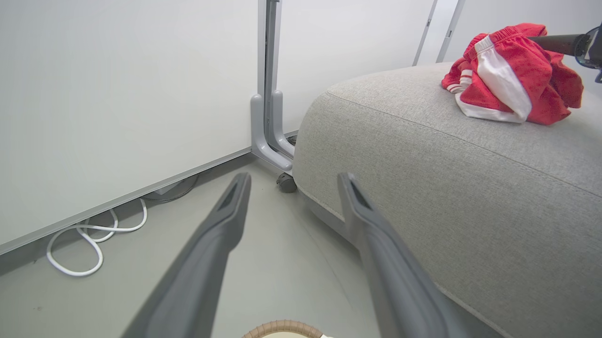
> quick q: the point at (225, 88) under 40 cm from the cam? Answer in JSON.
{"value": false}
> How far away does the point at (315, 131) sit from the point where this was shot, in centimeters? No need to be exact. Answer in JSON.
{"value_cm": 43}
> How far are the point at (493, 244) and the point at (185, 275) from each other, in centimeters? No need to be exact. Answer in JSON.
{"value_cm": 34}
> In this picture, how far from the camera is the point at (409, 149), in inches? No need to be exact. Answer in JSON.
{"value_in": 13}
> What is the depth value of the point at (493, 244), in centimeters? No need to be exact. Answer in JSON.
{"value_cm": 27}
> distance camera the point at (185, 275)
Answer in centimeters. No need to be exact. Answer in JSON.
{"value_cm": 6}
